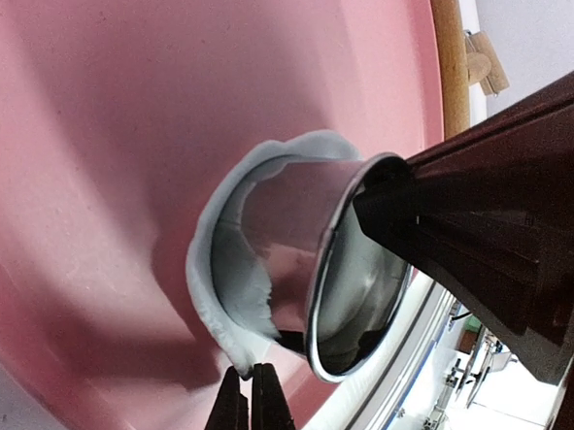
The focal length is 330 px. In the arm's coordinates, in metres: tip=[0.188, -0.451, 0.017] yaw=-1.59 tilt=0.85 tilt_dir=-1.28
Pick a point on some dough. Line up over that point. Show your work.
Dough: at (207, 277)
Where the gripper would land: (236, 366)
Error right in the picture ≈ -0.013 m
Error up in the picture ≈ 0.038 m
Picture right, in the arm's axes = (cos(yaw), sin(yaw)) = (cos(-1.59), sin(-1.59)) = (-0.019, -1.000)
Picture up, in the arm's axes = (-sin(yaw), cos(yaw)) = (1.000, -0.019)
Move = error right * picture right + error up * picture up = -0.013 * (-0.019, -1.000) + 0.038 * (1.000, -0.019) = (0.038, 0.012) m
New position = tip + move = (0.188, -0.451) + (0.038, 0.012) = (0.226, -0.439) m
Length of the move = sqrt(0.038^2 + 0.012^2) = 0.040 m
Lined up before moving (within 0.02 m)? 0.040 >= 0.02, so no
